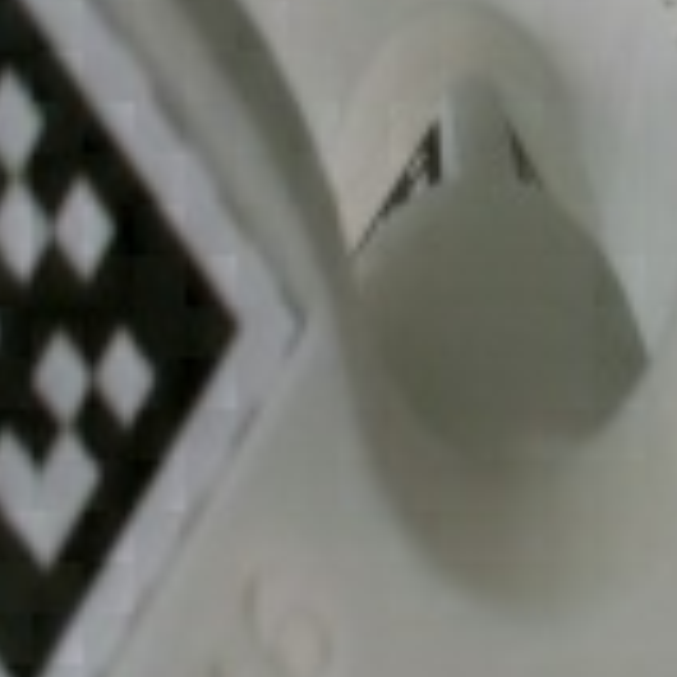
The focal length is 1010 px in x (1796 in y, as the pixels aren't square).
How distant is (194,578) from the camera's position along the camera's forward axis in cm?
6.4

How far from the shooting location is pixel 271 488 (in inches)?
2.47

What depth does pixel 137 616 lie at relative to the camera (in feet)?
0.21

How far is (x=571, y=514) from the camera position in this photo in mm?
70

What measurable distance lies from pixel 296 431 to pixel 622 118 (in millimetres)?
118

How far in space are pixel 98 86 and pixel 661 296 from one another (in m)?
0.13

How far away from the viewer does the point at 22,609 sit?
6.5 cm

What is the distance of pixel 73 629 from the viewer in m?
0.07

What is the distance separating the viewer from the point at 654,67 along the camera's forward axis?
0.16 m

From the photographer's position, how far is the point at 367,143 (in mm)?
159

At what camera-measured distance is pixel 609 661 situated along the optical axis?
6.4cm

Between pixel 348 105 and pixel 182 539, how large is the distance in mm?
108

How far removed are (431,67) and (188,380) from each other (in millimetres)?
98

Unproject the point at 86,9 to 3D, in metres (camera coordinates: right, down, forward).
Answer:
(-0.014, -0.010, 0.057)

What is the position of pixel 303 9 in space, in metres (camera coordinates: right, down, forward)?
(-0.006, -0.030, 0.164)

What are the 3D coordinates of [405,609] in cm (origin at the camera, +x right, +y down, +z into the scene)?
(0.4, 1.0, 6.4)

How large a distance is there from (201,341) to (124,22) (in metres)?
0.01
